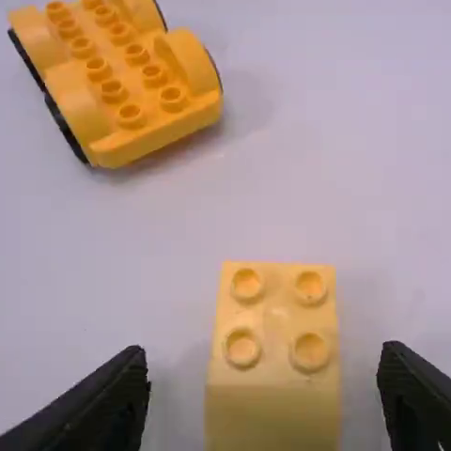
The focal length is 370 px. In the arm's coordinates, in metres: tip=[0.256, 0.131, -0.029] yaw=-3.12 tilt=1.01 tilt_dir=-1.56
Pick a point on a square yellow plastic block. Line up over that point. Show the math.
Square yellow plastic block: at (272, 396)
Going straight down, the gripper lands at: (265, 364)
Offset right in the picture ≈ 0.002 m
Offset up in the picture ≈ -0.009 m
Picture right, in the arm's axes = (cos(yaw), sin(yaw)) = (cos(-3.12), sin(-3.12)) = (-1.000, -0.022)
Picture up, in the arm's axes = (-sin(yaw), cos(yaw)) = (0.022, -1.000)
Move = offset right × picture right + offset up × picture up = 0.002 × (-1.000, -0.022) + (-0.009) × (0.022, -1.000) = (-0.002, 0.009) m
Target = tip + move = (0.256, 0.131) + (-0.002, 0.009) = (0.254, 0.140) m
Length of the move = √((-0.002)² + 0.009²) = 0.009 m
Lined up to begin with (within 0.02 m)? 0.009 < 0.02, so yes
